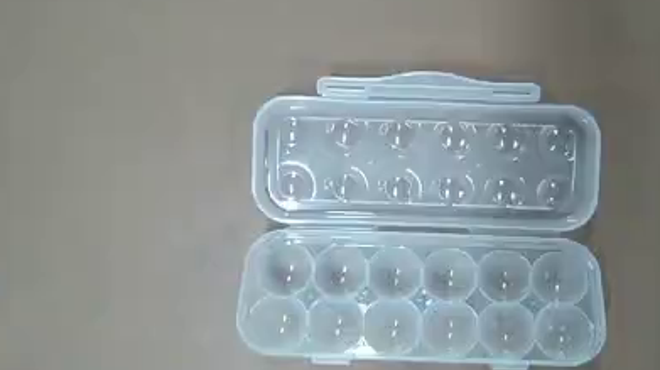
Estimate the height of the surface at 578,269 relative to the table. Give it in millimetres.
Relative to the table, the height of the surface at 578,269 is 22 mm.
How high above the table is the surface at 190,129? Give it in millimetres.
Relative to the table, the height of the surface at 190,129 is 0 mm.
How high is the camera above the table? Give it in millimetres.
The camera is 590 mm above the table.
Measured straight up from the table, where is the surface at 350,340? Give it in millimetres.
Measured up from the table, the surface at 350,340 is at 45 mm.
